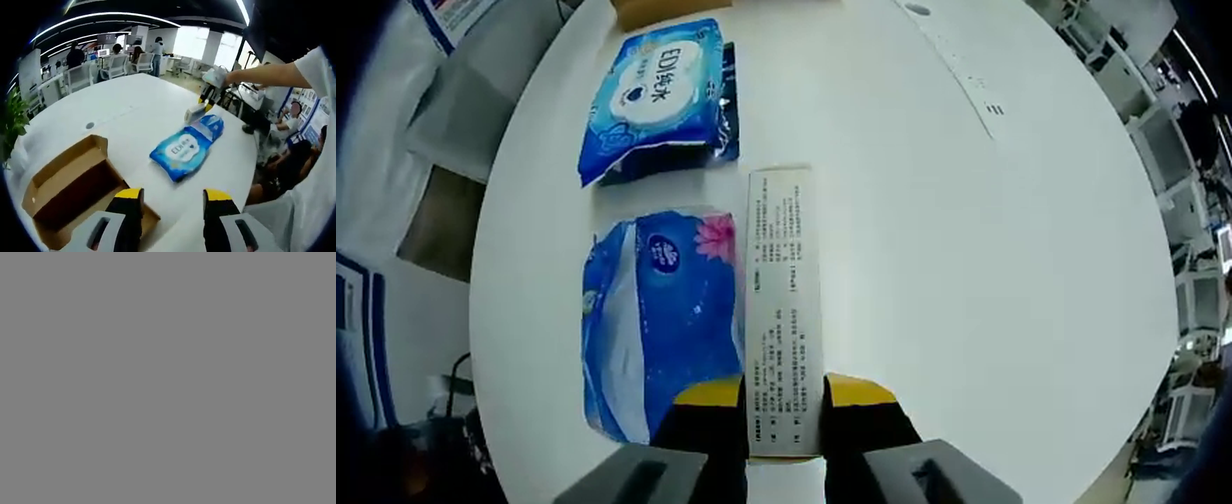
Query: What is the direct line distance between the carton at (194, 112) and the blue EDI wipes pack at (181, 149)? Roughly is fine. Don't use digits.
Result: one hundred eighty millimetres
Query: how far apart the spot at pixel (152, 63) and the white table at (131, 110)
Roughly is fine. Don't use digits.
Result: three thousand eighty-five millimetres
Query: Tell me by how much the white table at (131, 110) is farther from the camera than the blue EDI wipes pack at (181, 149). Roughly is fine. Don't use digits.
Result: one hundred sixty millimetres
